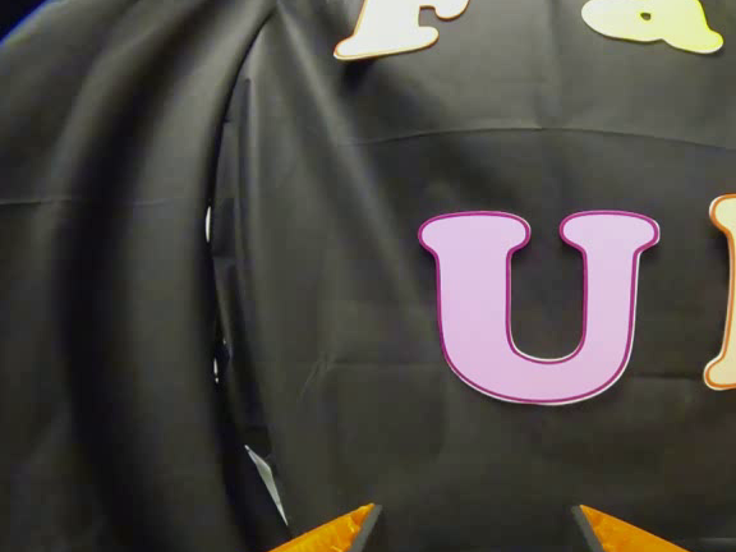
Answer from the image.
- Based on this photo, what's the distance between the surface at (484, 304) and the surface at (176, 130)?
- 0.486 metres
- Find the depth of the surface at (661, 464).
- 0.397 metres
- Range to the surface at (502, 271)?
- 0.482 metres
